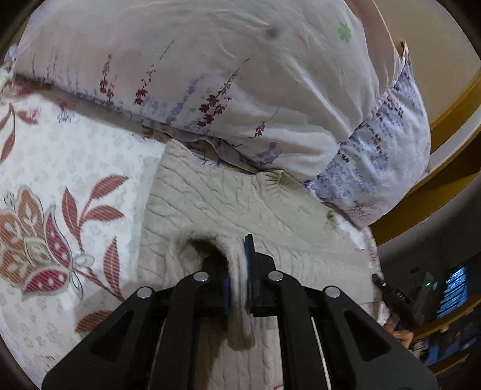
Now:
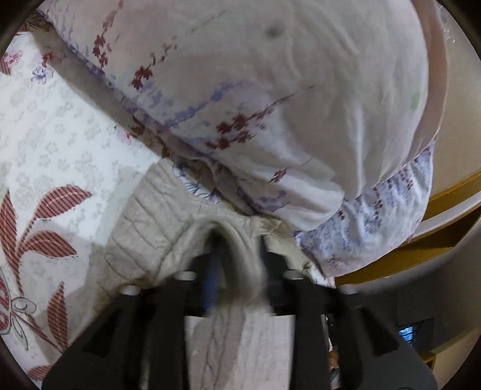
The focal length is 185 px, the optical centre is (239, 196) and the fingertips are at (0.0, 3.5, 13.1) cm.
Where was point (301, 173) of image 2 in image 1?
[277, 123]
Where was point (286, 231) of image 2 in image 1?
[294, 181]
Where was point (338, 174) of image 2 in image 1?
[311, 116]
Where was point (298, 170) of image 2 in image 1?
[274, 121]
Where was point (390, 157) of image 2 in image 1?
[354, 89]
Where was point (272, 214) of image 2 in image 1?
[272, 167]
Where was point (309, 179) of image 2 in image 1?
[287, 126]
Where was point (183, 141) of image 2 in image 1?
[183, 130]
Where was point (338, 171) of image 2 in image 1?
[310, 114]
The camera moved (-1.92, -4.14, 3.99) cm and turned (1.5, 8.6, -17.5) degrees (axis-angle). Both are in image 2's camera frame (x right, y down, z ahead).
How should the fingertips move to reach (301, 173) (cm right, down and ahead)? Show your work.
Same point in image 1: (277, 123)
Lens distortion: small
Corrected for the turn = (277, 123) rotated by (-1.5, -8.6, 17.5) degrees = (268, 140)
Parallax in x = 268 − 301 = -33 px
Pixels from centre = 268 − 239 = 29 px
Depth = (focal length × move right − pixels from centre × move ahead) ÷ parallax = (185 × (-1.92) − 29 × 3.99) ÷ (-33) = (-355.2 − 115.71) ÷ (-33) = -470.91 ÷ (-33) = 14.3 cm
Right of the camera ≈ 5.0 cm
Down from the camera ≈ -1.8 cm
From the fingertips = (right, down, depth) − fingertips = (5.0, -1.8, 14.3) − (0.0, 3.5, 13.1) = (5.0, -5.3, 1.2) cm
Between the fingers? no
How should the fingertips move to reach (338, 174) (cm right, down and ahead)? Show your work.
Same point in image 1: (311, 116)
Lens distortion: large, but it has little effect on this depth
Corrected for the turn = (311, 116) rotated by (-1.5, -8.6, 17.5) degrees = (299, 145)
Parallax in x = 299 − 338 = -39 px
Pixels from centre = 299 − 239 = 60 px
Depth = (focal length × move right − pixels from centre × move ahead) ÷ parallax = (185 × (-1.92) − 60 × 3.99) ÷ (-39) = (-355.2 − 239.4) ÷ (-39) = -594.6 ÷ (-39) = 15.2 cm
Right of the camera ≈ 9.1 cm
Down from the camera ≈ -2.0 cm
From the fingertips = (right, down, depth) − fingertips = (9.1, -2.0, 15.2) − (0.0, 3.5, 13.1) = (9.1, -5.5, 2.1) cm
Between the fingers? no
